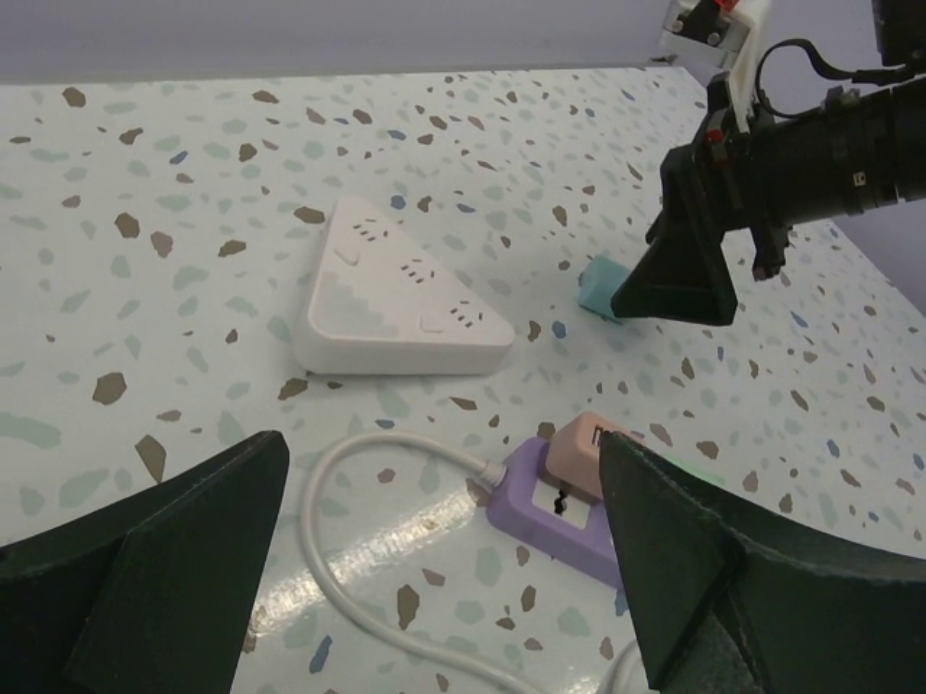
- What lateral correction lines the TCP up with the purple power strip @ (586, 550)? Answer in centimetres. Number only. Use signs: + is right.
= +7.0
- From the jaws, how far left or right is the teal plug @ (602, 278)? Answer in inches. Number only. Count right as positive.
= +4.3
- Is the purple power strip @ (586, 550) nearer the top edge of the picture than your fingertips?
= no
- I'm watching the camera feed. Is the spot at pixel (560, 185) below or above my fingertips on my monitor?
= above
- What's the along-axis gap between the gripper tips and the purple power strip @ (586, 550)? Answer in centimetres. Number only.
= 4.1
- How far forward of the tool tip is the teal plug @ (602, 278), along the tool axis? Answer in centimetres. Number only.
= 24.6
